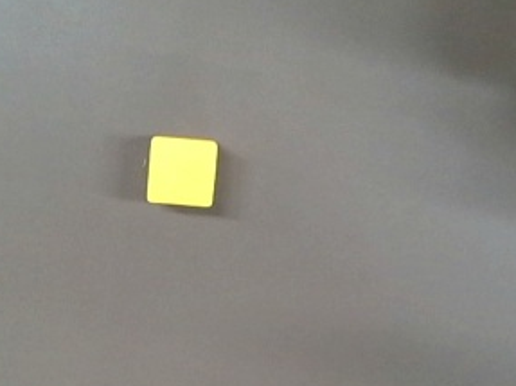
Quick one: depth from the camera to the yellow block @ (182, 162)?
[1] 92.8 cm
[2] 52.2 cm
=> 2
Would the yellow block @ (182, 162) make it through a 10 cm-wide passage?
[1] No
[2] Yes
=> 2
